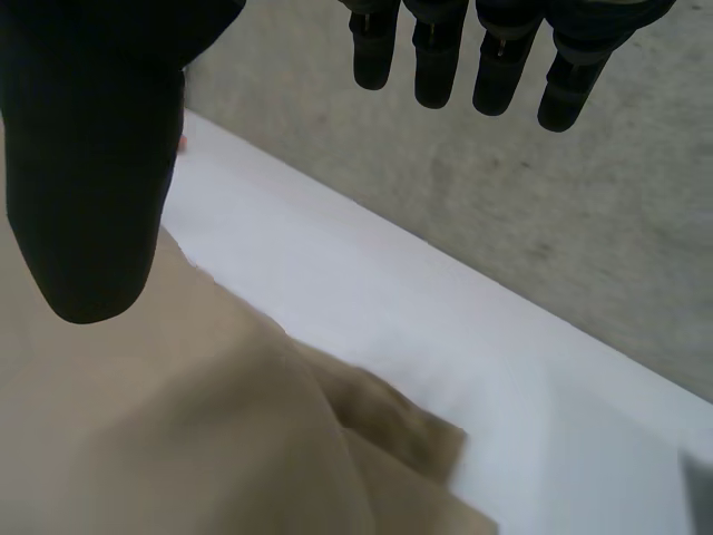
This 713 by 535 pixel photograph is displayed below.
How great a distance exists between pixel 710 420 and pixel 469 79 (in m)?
0.516

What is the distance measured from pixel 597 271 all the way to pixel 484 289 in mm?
149

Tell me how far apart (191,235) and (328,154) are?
39.5 cm

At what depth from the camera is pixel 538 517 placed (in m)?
0.270

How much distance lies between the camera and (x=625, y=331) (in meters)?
0.576

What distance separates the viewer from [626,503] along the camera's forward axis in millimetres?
310

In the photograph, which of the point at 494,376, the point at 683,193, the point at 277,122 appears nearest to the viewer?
the point at 494,376

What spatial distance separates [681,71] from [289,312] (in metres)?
0.519

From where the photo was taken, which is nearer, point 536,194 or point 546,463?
point 546,463

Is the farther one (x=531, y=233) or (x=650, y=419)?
(x=531, y=233)

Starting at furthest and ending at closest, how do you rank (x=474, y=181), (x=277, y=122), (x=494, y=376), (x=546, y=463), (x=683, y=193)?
(x=277, y=122) > (x=474, y=181) > (x=683, y=193) > (x=494, y=376) > (x=546, y=463)

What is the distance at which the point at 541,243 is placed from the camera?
61.2 cm

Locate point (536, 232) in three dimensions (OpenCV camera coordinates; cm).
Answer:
(25.8, -4.4, 61.4)

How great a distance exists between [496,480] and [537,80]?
50.7 centimetres

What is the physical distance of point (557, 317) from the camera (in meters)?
0.613

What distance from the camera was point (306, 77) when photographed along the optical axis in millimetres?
770

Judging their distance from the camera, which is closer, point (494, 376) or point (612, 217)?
point (494, 376)

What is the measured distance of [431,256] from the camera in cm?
64.8

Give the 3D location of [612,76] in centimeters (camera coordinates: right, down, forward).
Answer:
(31.9, -23.1, 53.4)

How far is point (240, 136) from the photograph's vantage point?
87.7 centimetres

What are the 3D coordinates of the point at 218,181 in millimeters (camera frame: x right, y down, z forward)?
(-182, -113, 598)

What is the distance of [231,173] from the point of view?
25.57 inches

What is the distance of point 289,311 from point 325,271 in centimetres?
10.2
